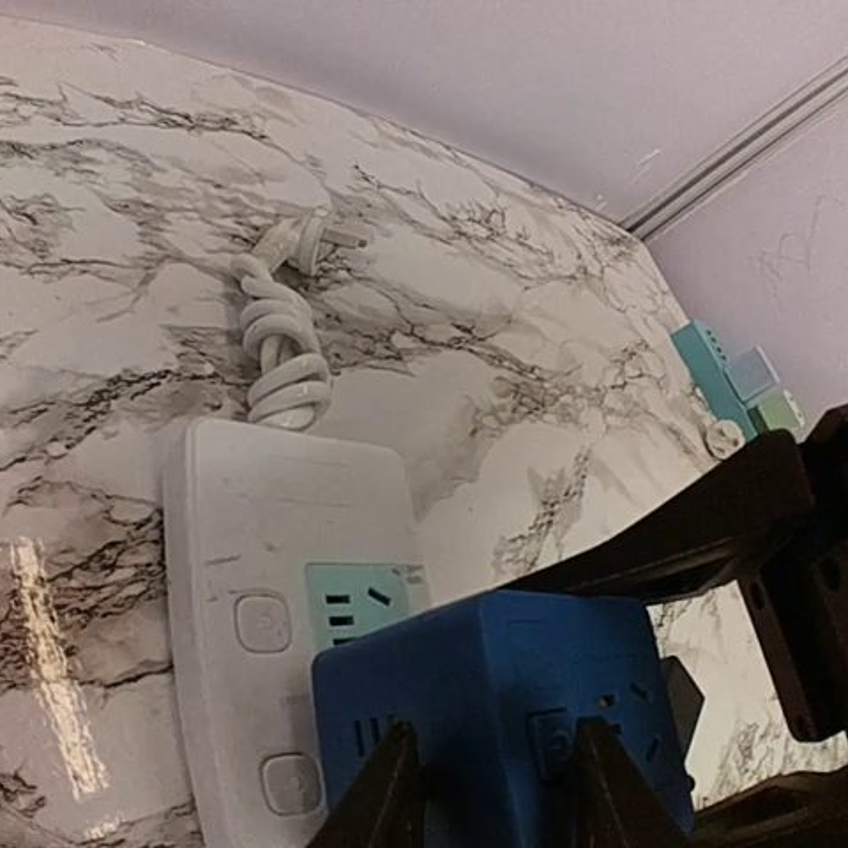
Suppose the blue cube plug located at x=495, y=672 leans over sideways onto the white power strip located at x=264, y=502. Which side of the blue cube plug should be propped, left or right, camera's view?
Left.
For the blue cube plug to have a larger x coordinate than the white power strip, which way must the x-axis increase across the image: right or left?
Right.
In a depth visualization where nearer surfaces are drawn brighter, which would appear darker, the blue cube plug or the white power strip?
The white power strip.
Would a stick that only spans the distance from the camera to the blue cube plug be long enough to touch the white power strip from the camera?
No.
